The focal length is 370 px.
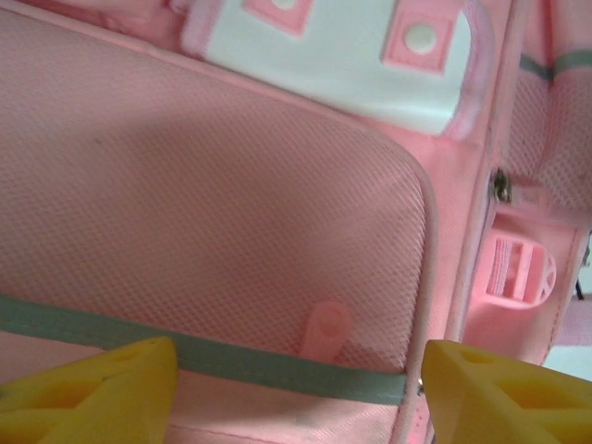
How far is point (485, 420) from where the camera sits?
67 mm

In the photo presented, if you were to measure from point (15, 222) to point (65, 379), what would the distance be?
0.205ft

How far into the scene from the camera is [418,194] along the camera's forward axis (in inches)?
5.19

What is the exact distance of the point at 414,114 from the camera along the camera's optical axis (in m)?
0.14

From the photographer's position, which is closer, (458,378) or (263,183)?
(458,378)

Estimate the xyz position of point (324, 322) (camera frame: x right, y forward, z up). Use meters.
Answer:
(0.010, 0.120, -0.032)

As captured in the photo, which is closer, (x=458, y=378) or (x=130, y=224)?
(x=458, y=378)

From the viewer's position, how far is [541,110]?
181 mm

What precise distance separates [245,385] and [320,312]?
3.2cm

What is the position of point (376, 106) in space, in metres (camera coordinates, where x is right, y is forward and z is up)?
(0.032, 0.142, 0.046)

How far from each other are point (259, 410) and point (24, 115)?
4.65 inches

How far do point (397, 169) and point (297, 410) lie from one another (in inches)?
3.43

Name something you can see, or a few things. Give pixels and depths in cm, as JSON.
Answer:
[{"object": "grey reflective strip", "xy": [232, 365], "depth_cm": 10.7}]

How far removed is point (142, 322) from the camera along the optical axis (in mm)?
110

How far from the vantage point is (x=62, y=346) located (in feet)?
0.34

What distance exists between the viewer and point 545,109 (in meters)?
0.18

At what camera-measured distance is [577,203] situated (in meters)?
0.17

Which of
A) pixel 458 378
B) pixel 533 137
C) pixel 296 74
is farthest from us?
pixel 533 137
